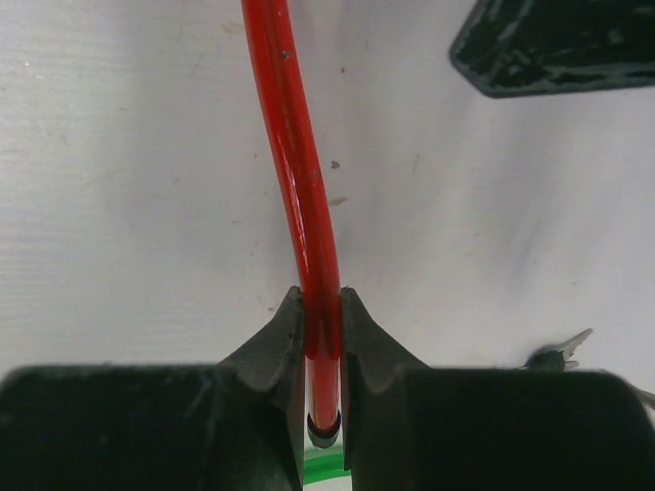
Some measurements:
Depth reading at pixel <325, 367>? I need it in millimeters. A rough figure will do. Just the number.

128

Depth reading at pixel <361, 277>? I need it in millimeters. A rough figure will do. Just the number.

193

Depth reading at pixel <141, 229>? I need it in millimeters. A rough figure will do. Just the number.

151

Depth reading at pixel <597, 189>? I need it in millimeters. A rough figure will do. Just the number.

211

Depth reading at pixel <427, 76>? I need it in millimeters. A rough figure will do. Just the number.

154

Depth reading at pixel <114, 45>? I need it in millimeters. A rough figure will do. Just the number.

121

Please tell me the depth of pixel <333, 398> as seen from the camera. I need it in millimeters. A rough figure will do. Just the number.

135

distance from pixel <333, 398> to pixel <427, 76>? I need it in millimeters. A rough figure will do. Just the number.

125

